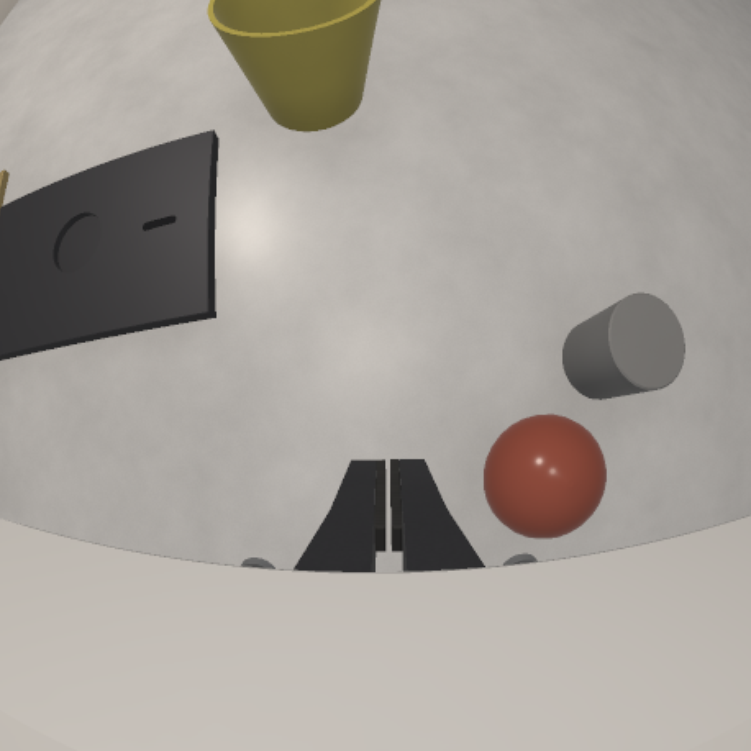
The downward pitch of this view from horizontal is 83 degrees.
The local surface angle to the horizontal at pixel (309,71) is 81 degrees.
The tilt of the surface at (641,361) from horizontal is 0 degrees.
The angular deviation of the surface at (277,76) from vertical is 9 degrees.
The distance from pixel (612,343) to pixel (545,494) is 6.9 cm.
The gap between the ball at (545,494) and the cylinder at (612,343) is 2.3 cm.
